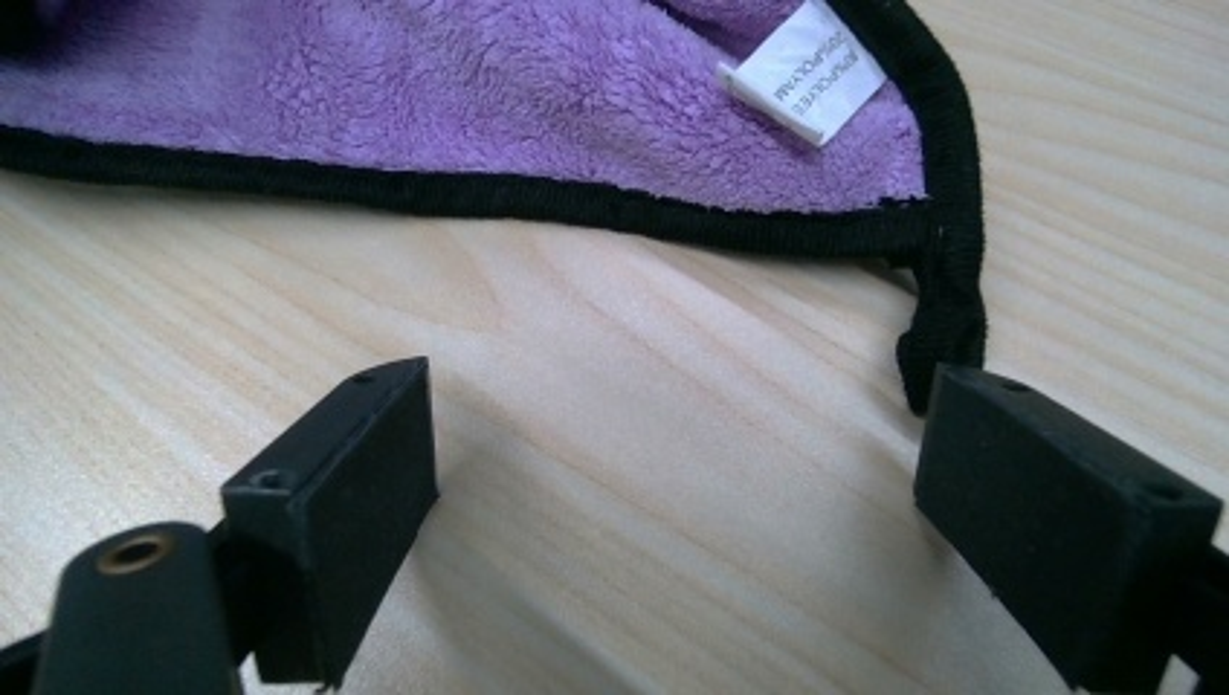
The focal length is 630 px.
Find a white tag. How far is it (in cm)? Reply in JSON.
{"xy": [807, 79], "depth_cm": 9.3}
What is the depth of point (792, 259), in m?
0.12
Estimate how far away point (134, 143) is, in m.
0.12
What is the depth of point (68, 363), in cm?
11.2
